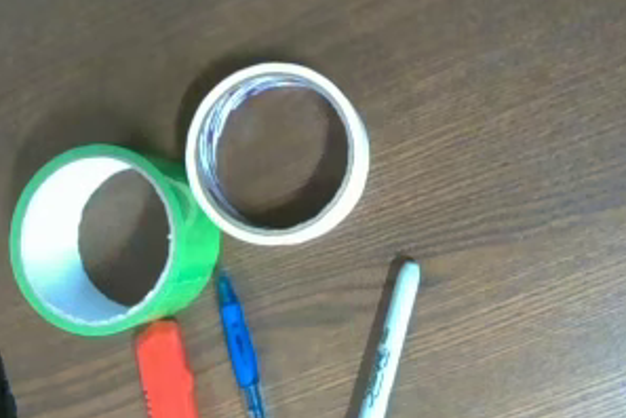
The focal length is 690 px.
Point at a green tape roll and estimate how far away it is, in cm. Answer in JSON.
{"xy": [66, 298], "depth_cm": 33.8}
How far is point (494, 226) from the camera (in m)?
0.340
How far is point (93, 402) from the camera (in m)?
0.363
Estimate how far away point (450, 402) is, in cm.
33.3
